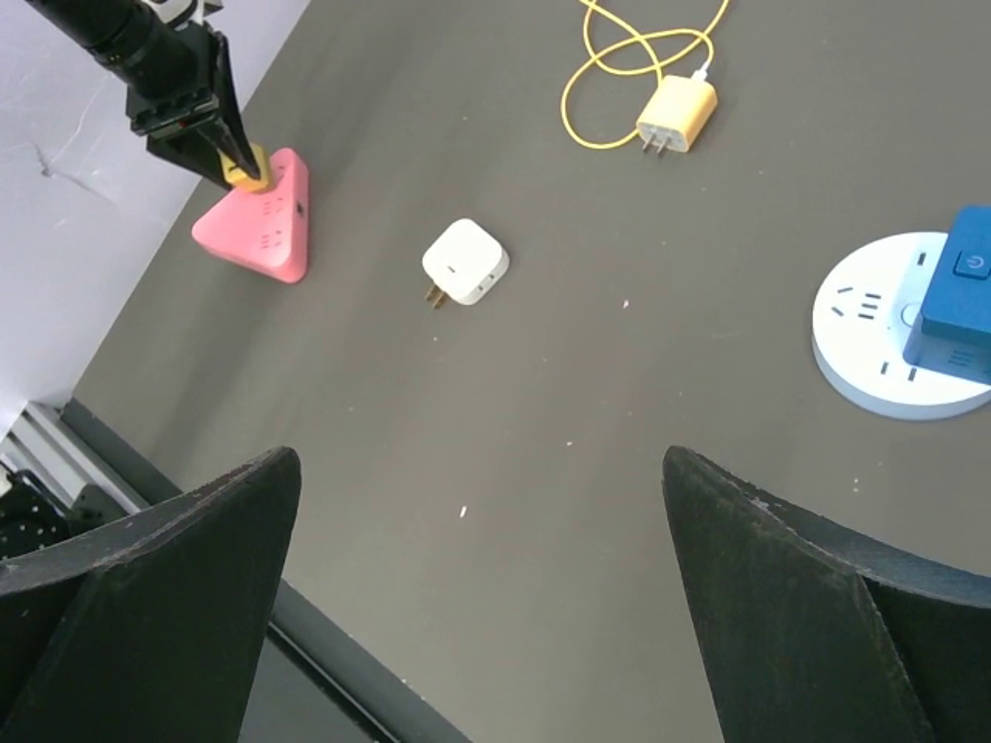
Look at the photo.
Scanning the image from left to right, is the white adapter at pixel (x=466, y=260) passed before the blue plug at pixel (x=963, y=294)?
yes
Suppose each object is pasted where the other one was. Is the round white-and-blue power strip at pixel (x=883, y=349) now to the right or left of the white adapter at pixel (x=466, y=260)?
left
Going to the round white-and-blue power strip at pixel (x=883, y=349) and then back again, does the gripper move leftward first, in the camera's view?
no
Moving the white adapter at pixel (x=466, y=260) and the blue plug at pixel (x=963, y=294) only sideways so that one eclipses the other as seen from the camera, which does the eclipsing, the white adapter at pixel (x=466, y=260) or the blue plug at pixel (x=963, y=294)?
the blue plug
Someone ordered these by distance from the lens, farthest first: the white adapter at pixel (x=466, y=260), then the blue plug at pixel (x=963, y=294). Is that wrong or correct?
correct
